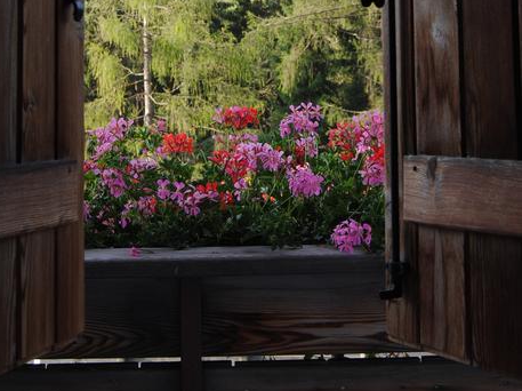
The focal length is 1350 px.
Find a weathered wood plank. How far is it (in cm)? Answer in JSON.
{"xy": [232, 302], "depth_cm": 349.2}
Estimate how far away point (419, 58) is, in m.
3.170
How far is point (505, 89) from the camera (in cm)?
307.5
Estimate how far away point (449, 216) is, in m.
3.114
